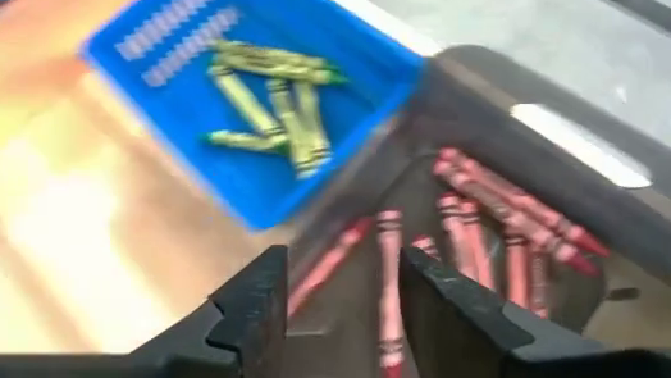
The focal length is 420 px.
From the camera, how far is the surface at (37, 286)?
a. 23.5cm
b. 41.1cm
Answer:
a
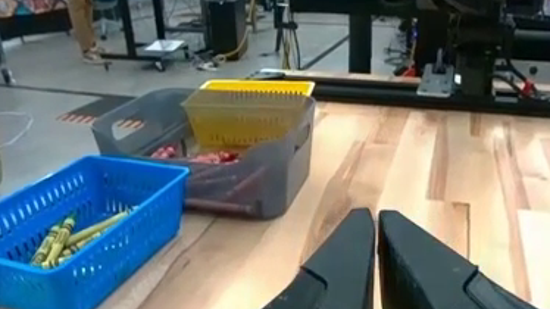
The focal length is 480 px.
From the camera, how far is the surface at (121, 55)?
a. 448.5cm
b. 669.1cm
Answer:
a
